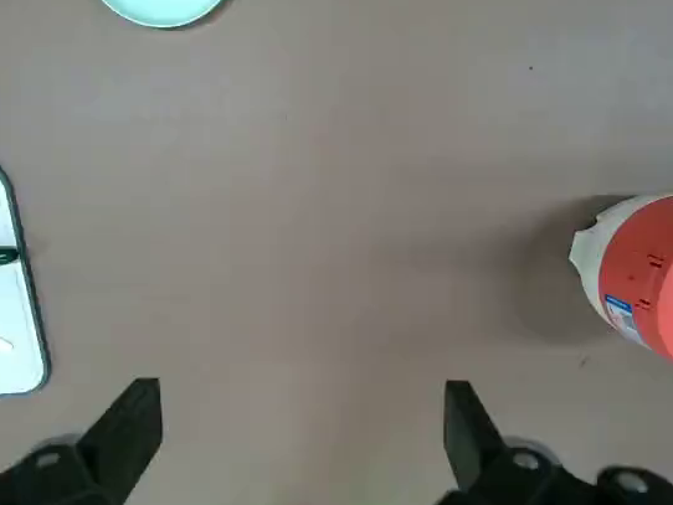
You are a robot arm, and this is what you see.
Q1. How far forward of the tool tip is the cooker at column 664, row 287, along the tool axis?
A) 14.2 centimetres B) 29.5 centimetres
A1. B)

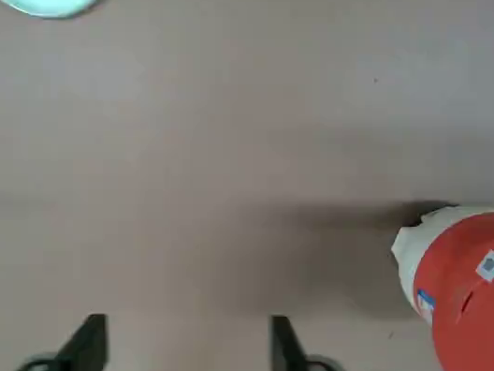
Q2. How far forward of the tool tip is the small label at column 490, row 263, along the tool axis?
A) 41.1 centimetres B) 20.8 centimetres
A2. B)

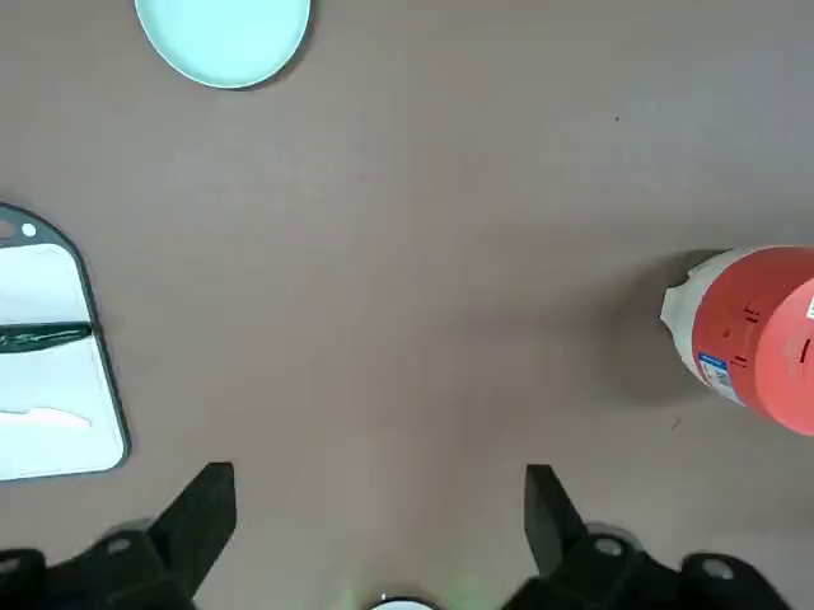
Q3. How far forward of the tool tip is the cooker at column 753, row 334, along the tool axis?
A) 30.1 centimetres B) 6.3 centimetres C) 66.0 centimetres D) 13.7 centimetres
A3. A)

